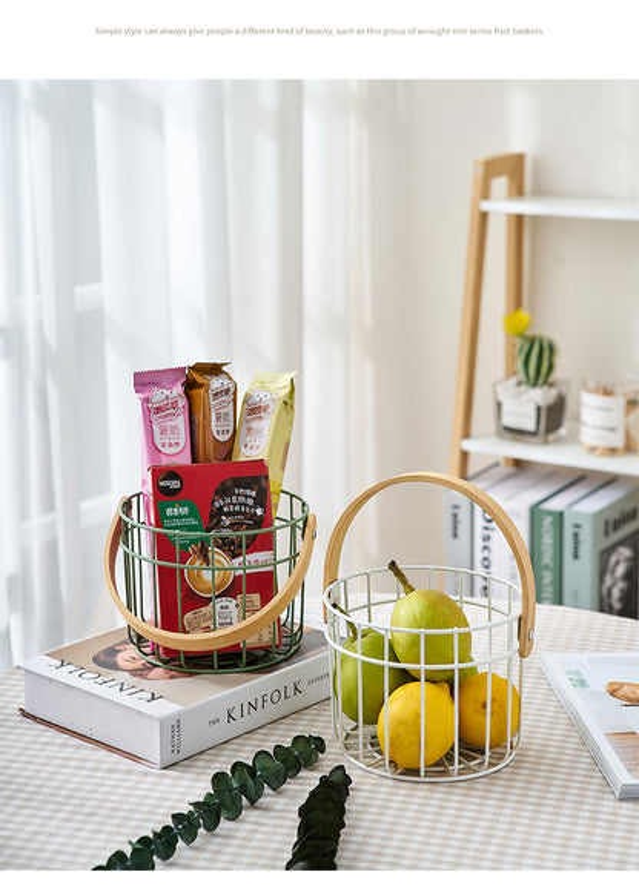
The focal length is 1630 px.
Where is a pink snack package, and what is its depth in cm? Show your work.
Position in the image: (163, 421)
Edge pixels: (148, 515), (165, 369)
Size in pixels = √((165 − 148)² + (515 − 369)²) = 147 px
Actual size ≈ 12.8 cm
Distance = focal length × actual size / size in pixels = 1630 × 12.8 / 147 = 141.9 cm
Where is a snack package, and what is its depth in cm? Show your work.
Position in the image: (214, 555)
Edge pixels: (208, 464), (220, 651)
Size in pixels = √((220 − 208)² + (651 − 464)²) = 187 px
Actual size ≈ 16.3 cm
Distance = focal length × actual size / size in pixels = 1630 × 16.3 / 187 = 142.1 cm
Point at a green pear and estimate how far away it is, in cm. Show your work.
Position in the image: (427, 621)
Edge pixels: (393, 561), (449, 679)
Size in pixels = √((449 − 393)² + (679 − 561)²) = 131 px
Actual size ≈ 10.6 cm
Distance = focal length × actual size / size in pixels = 1630 × 10.6 / 131 = 131.9 cm
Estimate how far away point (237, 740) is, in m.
1.397
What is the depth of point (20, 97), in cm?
187.4
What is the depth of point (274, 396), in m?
1.463
